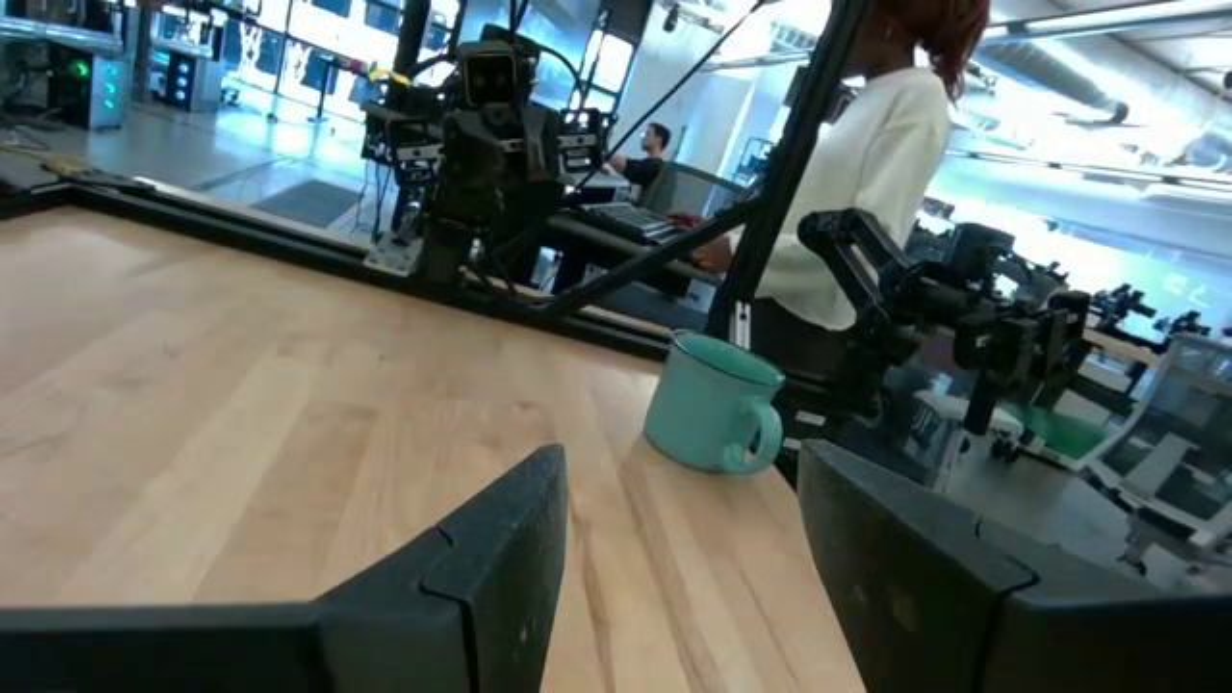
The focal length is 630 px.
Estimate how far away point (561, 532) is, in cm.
9.8
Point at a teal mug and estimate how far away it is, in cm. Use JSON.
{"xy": [713, 412], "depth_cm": 52.4}
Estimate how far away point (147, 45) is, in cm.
444.8
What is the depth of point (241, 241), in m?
0.66
